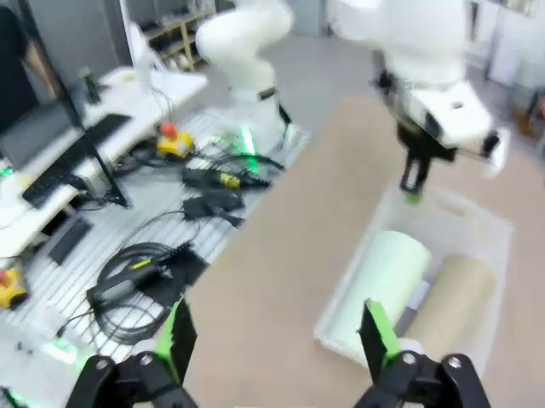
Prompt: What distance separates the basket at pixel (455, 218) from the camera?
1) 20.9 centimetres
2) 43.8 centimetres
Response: 2

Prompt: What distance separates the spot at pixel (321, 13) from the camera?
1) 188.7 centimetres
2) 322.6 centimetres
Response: 2

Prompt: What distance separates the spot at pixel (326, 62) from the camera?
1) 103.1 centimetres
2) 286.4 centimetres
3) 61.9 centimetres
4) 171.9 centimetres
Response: 2

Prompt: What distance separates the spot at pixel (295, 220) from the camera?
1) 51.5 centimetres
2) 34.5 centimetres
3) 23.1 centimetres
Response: 1

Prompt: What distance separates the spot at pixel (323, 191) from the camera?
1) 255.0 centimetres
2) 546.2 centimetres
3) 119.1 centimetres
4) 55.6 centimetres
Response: 4

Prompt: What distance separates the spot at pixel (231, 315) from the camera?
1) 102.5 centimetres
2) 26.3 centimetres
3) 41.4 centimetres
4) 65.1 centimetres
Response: 3

